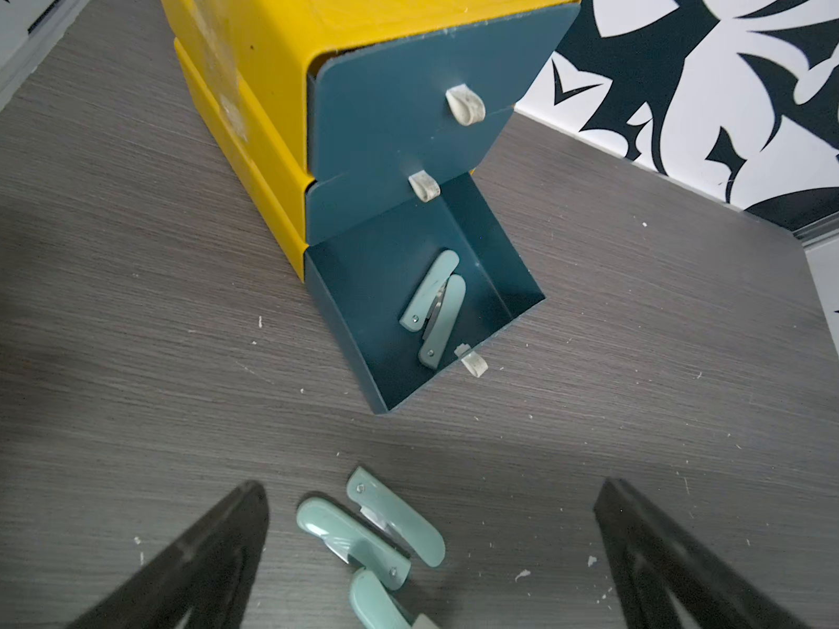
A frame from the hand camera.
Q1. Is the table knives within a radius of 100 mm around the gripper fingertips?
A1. nope

